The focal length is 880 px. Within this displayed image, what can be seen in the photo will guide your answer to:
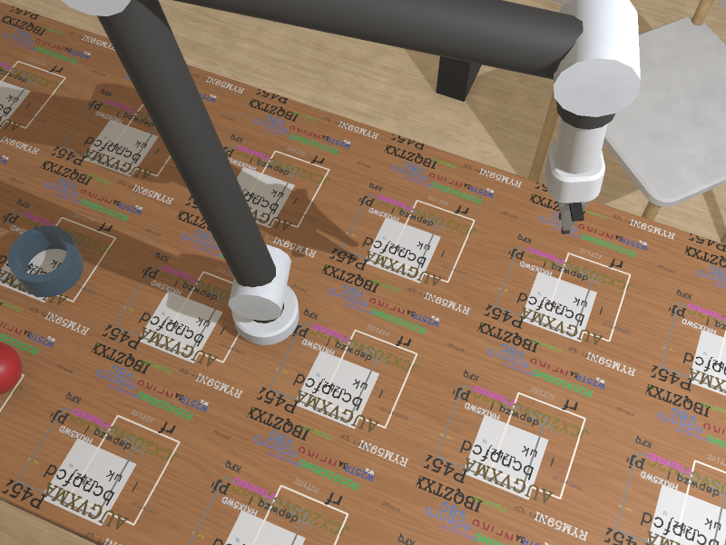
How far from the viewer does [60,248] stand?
1.413 m

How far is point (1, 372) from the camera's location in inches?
48.86

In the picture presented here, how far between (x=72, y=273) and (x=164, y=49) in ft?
2.002

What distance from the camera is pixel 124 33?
0.819m

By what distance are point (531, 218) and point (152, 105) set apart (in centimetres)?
74.0

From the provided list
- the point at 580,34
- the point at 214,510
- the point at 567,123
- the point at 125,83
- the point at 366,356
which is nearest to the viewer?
the point at 580,34

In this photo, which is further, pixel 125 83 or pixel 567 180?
pixel 125 83

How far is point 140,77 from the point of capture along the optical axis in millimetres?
871

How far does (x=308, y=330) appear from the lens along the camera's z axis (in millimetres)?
1347

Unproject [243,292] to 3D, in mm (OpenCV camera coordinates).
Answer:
(-164, 28, 1217)

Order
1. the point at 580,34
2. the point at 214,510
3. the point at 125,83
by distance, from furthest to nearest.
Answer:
the point at 125,83 > the point at 214,510 > the point at 580,34

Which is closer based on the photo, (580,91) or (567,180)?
(580,91)

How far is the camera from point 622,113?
2.001 meters

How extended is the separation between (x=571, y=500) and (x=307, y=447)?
1.228 feet

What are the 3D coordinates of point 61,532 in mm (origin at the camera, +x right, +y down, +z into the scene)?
(-675, 582, 1975)

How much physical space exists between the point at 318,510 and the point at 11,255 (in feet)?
2.007

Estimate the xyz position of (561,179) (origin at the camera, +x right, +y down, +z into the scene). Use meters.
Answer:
(0.209, -0.098, 0.930)

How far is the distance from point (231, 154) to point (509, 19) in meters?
0.817

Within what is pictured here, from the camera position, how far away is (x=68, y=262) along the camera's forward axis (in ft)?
4.424

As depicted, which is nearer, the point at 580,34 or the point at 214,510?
the point at 580,34

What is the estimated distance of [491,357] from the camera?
1.326 metres

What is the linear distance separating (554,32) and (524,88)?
191.8 cm

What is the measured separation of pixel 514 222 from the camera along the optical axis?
144.8 centimetres
